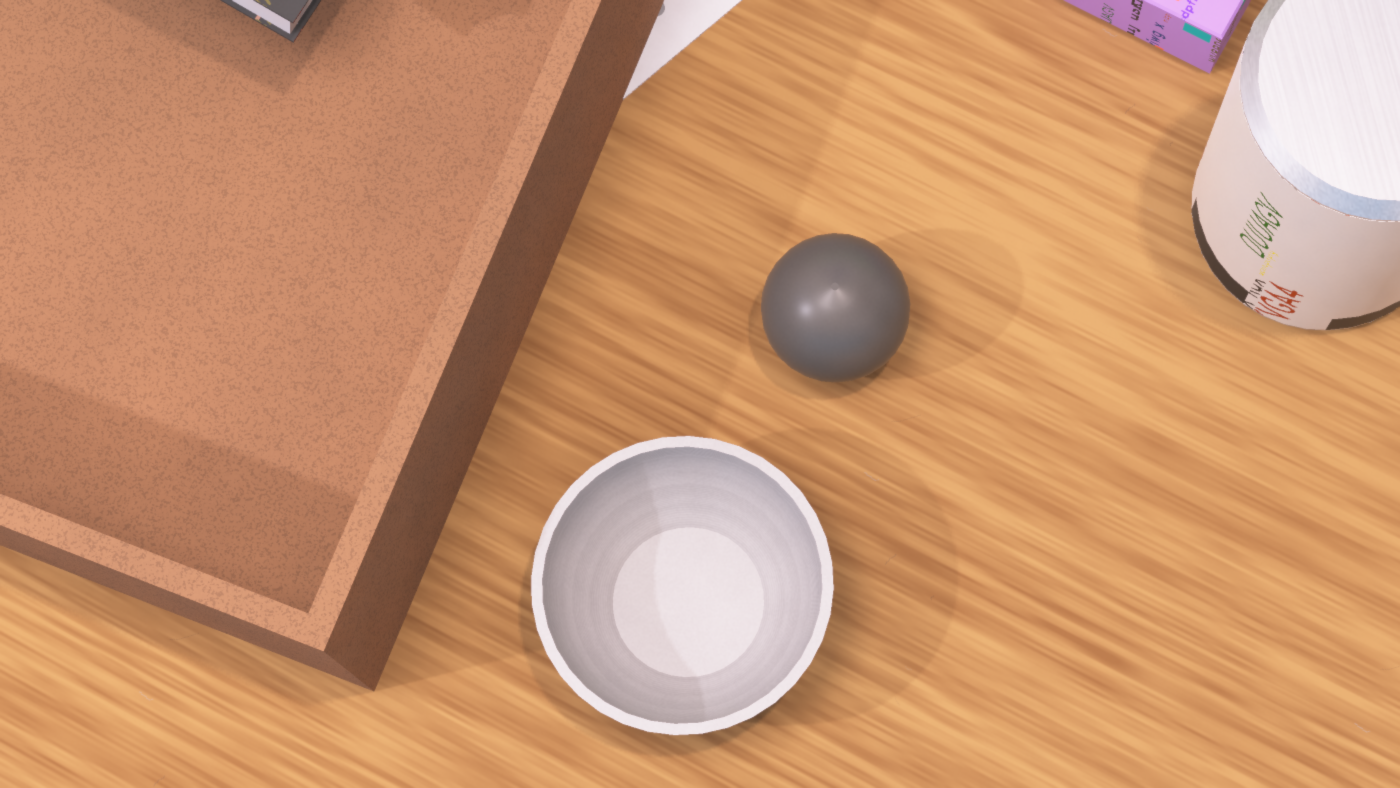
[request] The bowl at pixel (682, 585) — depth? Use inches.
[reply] about 29.8 inches
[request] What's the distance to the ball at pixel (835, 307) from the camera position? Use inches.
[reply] about 29.0 inches
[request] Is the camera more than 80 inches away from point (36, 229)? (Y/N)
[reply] N
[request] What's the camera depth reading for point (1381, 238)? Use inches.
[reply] about 26.8 inches
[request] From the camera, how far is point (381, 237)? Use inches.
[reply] about 31.1 inches
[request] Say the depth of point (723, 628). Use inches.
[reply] about 29.7 inches
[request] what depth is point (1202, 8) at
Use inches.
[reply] about 30.2 inches
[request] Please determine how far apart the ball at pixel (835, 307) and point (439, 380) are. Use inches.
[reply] about 4.5 inches
